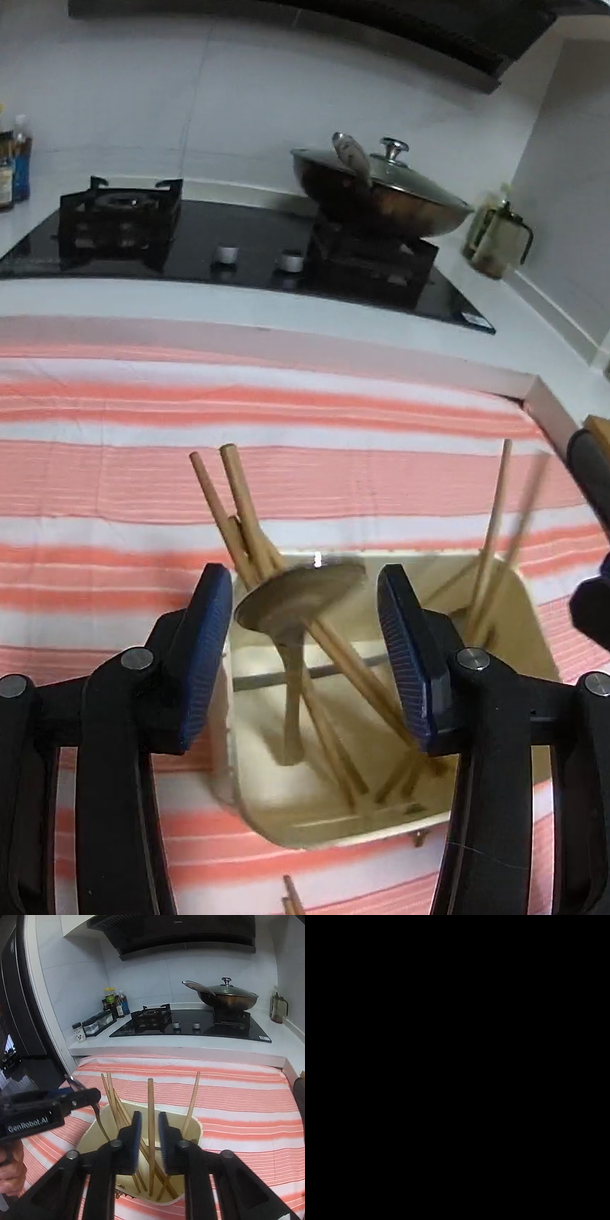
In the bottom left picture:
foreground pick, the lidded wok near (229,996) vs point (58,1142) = point (58,1142)
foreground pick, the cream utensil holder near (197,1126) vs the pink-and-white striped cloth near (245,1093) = the cream utensil holder
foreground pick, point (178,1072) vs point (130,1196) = point (130,1196)
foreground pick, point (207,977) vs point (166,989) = point (207,977)
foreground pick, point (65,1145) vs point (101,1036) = point (65,1145)
